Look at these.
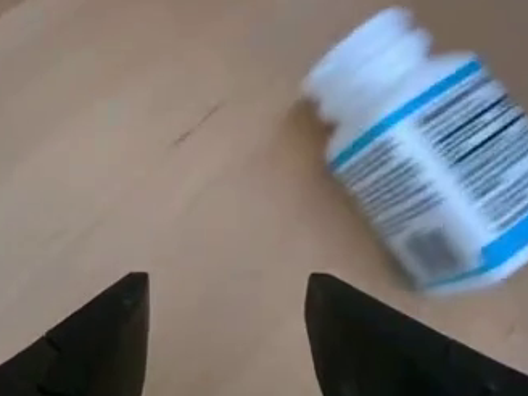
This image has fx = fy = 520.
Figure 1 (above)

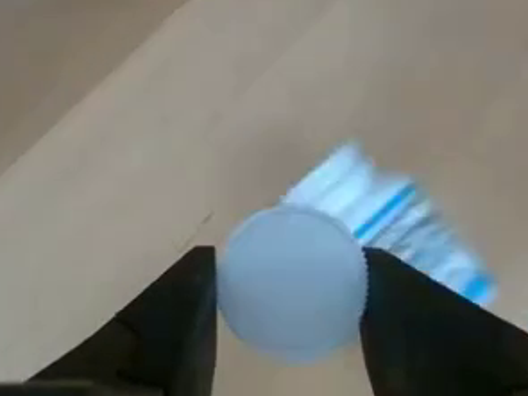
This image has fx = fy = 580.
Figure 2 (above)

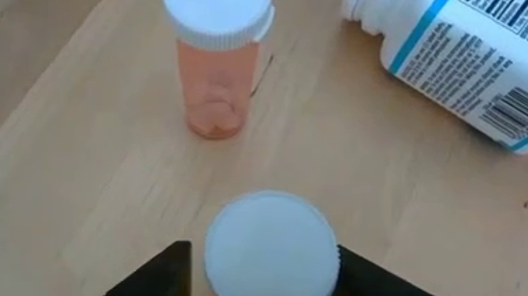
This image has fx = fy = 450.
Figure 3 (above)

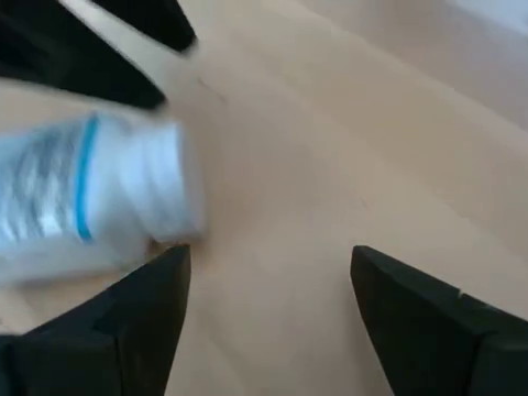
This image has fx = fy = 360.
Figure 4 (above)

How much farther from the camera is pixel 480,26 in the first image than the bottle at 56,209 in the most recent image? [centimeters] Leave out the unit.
13.3

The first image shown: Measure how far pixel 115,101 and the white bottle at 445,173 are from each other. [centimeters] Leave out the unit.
10.3

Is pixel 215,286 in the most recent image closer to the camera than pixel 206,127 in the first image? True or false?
True.

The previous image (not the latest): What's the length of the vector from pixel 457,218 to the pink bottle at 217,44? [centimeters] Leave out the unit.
10.4

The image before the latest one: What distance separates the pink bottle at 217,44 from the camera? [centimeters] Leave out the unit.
10.7

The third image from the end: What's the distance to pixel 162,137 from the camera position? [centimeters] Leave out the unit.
24.3

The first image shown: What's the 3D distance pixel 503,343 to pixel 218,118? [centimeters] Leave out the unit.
12.3

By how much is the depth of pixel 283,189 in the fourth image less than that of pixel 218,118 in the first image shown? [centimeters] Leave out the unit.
3.6

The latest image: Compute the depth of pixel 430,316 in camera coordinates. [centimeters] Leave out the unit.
7.2

